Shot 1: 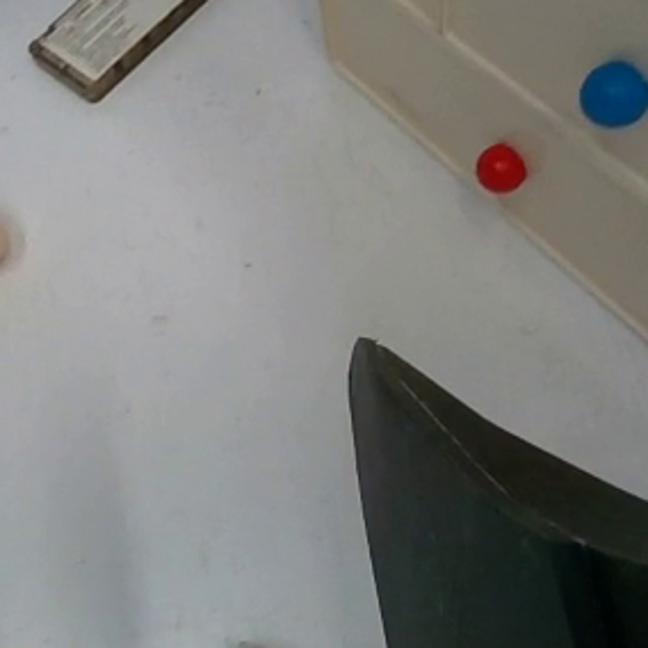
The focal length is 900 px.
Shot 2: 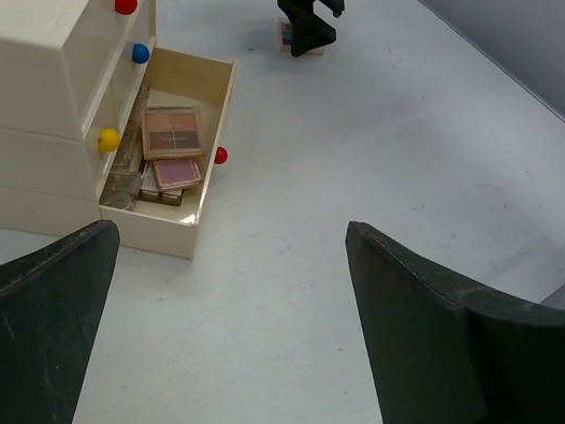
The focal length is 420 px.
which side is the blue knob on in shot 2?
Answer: left
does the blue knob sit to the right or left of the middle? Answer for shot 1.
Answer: right
